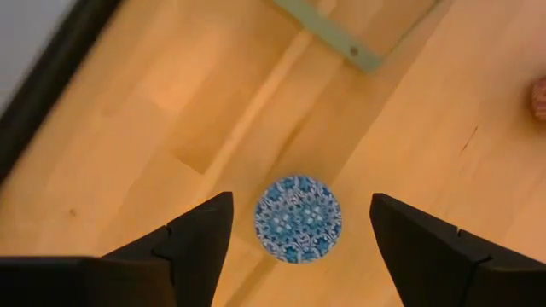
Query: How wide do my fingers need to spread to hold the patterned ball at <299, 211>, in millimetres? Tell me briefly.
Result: Close to 61 mm.
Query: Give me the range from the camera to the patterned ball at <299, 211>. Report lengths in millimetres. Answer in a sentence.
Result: I'd estimate 196 mm.
